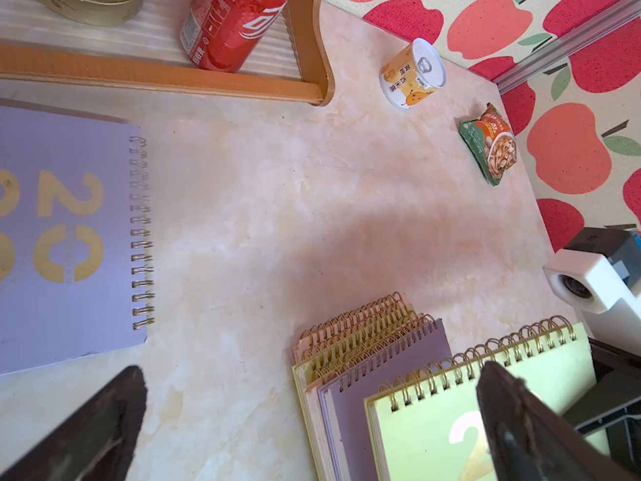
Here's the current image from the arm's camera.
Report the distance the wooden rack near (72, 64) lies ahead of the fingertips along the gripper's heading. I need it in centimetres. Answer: 18.2
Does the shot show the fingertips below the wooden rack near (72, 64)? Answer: yes
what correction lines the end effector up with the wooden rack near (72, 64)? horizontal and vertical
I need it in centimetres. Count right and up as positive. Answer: [-16.5, 6.0]
